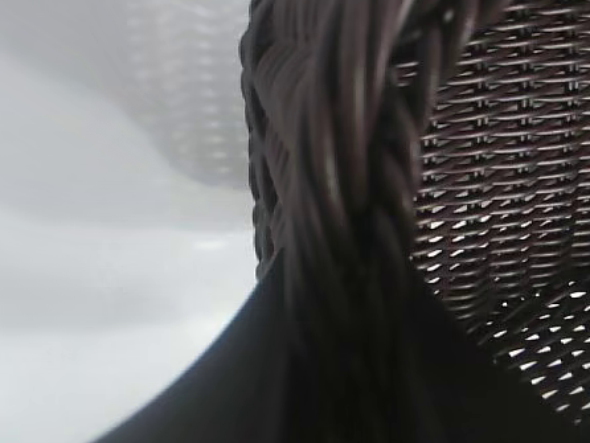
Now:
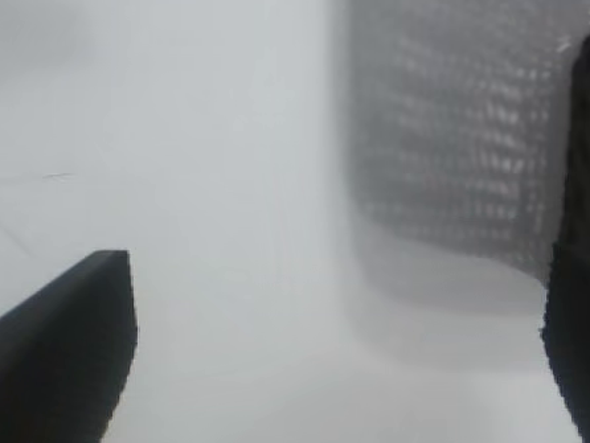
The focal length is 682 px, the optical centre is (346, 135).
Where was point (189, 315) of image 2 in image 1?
out of view
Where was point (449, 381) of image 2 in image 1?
[140, 307]
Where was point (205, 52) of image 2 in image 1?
out of view
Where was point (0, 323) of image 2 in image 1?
on the gripper
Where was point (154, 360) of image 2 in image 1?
out of view
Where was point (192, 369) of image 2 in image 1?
out of view
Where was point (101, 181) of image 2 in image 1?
out of view
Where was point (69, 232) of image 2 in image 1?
out of view
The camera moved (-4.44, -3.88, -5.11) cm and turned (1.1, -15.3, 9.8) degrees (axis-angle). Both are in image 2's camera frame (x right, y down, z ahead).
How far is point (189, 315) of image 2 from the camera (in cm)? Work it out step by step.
Same point in image 1: out of view, so can't triangulate
Depth by eye ≈ 31.2 cm
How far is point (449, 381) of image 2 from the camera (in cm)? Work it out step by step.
Same point in image 1: (140, 307)
Lens distortion: small
With the camera's turn undone = (140, 307) rotated by (-1.1, 15.3, -9.8) degrees = (359, 331)
Shift in x = 359 - 449 = -90 px
Pixels from centre = 359 - 346 = 13 px
Depth = (focal length · move right - pixels from centre · move ahead) / shift = (682 · (-4.44) - 13 · (-5.11)) / (-90) = (-3028.08 - (-66.43)) / (-90) = -2961.65 / (-90) = 32.9 cm
